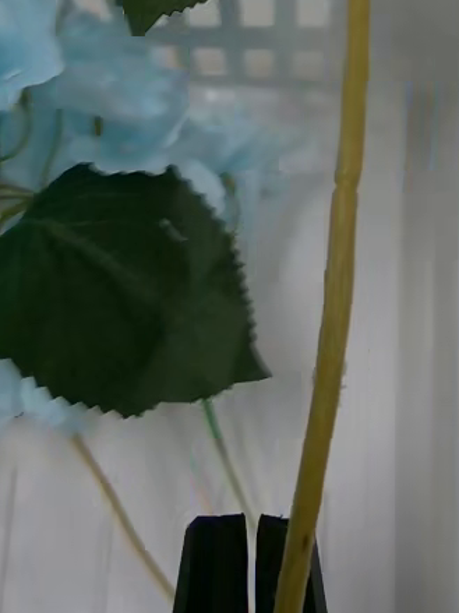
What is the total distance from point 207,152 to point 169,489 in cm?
17.0

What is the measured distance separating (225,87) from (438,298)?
0.531 ft

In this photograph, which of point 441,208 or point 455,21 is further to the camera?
point 441,208

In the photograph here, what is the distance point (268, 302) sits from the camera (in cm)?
28.5

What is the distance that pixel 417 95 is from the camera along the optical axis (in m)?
0.289

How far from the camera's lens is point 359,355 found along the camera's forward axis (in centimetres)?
27.9

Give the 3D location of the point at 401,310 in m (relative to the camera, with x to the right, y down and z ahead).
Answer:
(0.088, 0.002, 0.279)

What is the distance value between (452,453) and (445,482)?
1.5 cm

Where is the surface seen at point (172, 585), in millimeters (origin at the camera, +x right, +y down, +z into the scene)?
(-27, 135, 278)

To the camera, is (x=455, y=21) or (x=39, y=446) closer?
(x=455, y=21)

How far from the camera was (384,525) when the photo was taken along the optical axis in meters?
0.271

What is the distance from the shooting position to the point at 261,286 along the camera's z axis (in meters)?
0.286

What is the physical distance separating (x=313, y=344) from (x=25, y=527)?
17.1 centimetres

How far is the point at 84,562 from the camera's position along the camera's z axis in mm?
283

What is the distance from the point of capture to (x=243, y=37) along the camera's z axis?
259mm

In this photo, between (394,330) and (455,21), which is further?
(394,330)

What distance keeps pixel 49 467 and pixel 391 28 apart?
0.892 feet

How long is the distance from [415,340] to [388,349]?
1.4 cm

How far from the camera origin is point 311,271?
0.933 ft

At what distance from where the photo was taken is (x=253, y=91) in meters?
0.295

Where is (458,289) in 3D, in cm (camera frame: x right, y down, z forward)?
(10.7, -0.8, 25.1)
